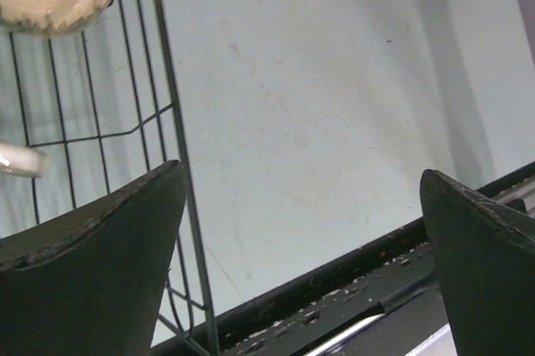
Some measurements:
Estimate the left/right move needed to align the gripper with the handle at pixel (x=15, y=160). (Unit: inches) left by 7.5 in
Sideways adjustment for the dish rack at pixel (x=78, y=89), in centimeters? left by 20.4 cm
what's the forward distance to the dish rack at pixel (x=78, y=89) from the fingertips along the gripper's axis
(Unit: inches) 7.2 in
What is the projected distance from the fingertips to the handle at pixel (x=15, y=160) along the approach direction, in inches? 2.9 in
